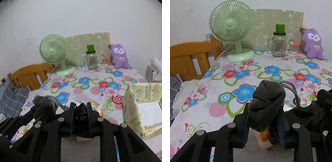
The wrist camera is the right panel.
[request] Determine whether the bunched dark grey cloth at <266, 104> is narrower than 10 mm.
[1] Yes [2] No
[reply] 2
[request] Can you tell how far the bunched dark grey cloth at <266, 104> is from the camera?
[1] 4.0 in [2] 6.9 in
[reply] 1
